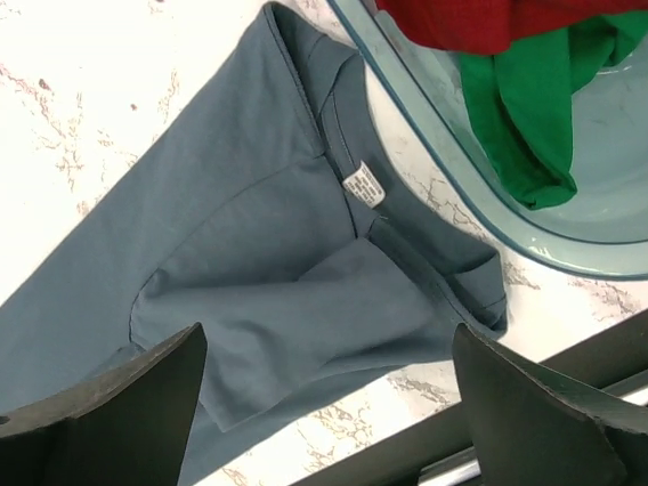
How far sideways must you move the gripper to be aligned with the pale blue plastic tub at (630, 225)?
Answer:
I'd say 6.1 inches right.
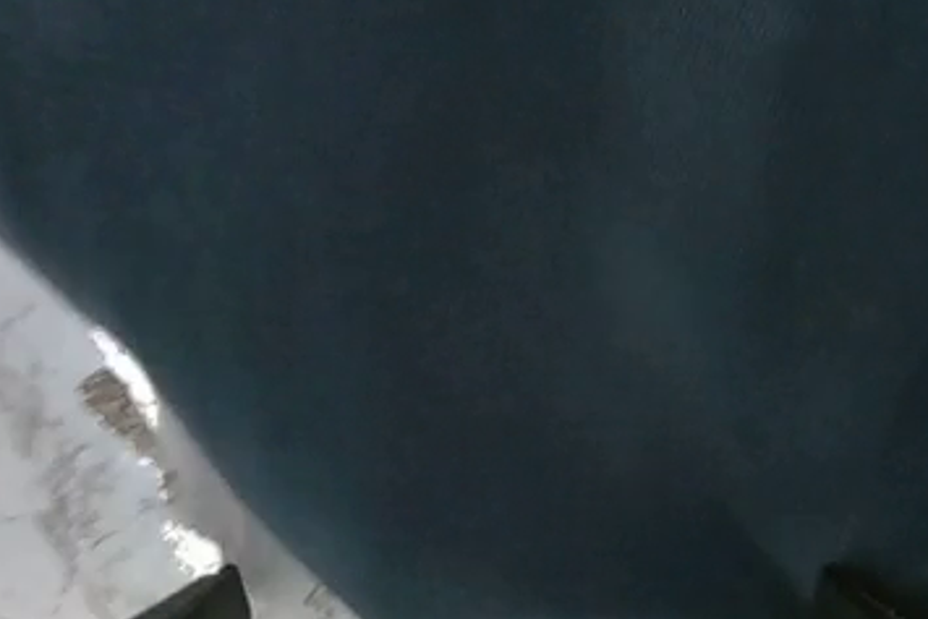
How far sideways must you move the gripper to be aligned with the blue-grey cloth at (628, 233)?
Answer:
I'd say 0.5 inches right.
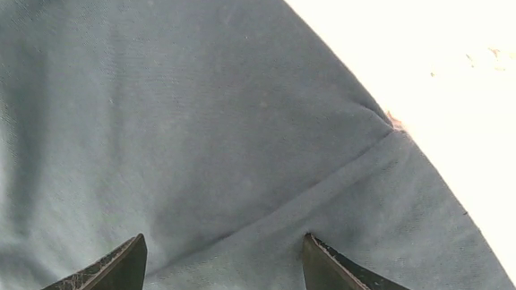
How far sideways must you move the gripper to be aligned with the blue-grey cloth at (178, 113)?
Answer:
I'd say 0.8 inches left.
